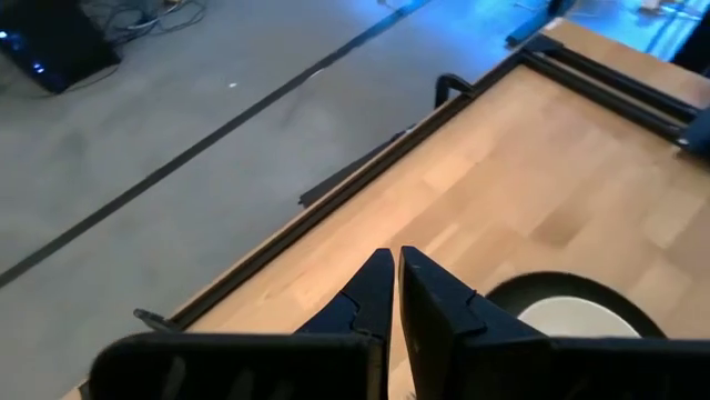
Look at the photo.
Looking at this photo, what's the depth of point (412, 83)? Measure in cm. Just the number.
200.6
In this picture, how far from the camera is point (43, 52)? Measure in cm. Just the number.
207.0
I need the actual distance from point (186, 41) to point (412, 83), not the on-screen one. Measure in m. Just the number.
1.569
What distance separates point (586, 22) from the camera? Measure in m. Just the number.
2.130
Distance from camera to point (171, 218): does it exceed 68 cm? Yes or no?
yes
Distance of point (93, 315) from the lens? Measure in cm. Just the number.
142.6
